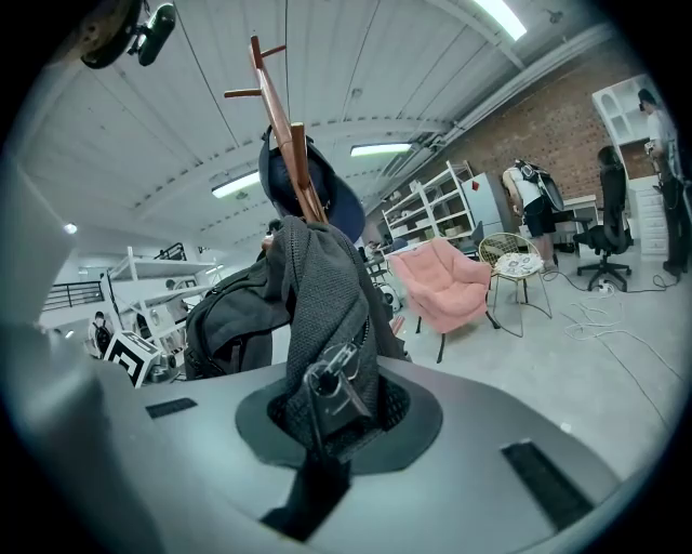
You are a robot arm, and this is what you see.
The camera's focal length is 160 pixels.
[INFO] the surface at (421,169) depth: 3.7 m
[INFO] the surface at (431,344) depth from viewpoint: 1.3 m
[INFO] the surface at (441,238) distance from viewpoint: 1.6 m
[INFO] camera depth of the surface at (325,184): 0.3 m
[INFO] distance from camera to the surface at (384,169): 3.9 m
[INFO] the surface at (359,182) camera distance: 4.4 m
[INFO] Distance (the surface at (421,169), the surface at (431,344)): 4.3 m
